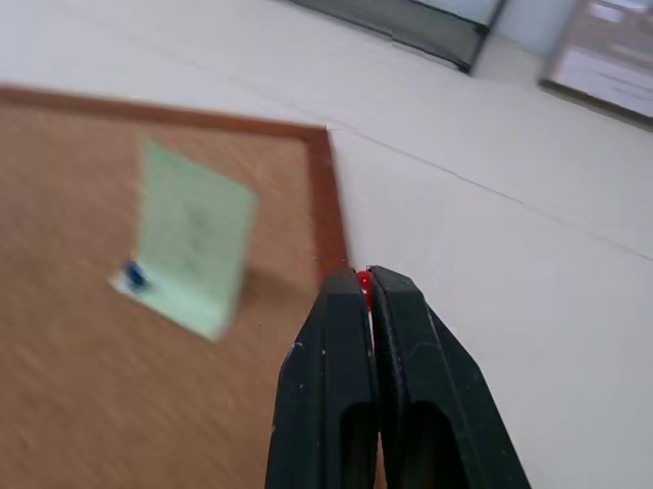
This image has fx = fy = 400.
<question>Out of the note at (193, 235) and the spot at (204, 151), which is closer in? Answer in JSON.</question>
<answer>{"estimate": "note at (193, 235)"}</answer>
